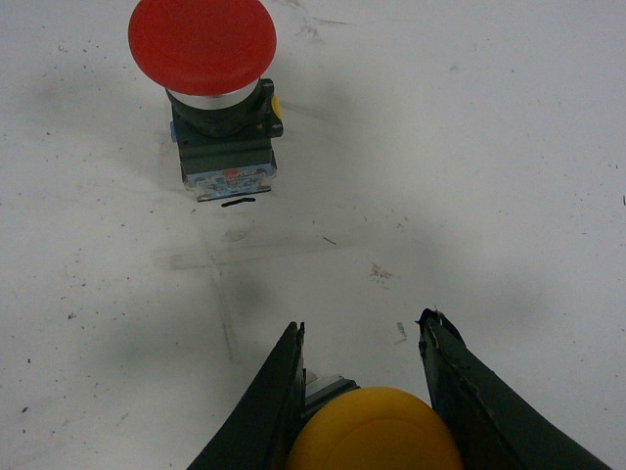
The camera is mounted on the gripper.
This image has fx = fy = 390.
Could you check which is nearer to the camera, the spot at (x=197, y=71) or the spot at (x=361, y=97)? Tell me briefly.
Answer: The spot at (x=197, y=71), I think.
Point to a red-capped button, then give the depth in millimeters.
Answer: (x=202, y=44), 102 millimetres
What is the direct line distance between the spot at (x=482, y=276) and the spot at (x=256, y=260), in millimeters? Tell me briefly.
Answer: ~98 millimetres
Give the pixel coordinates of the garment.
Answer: I can't find the garment in this picture.
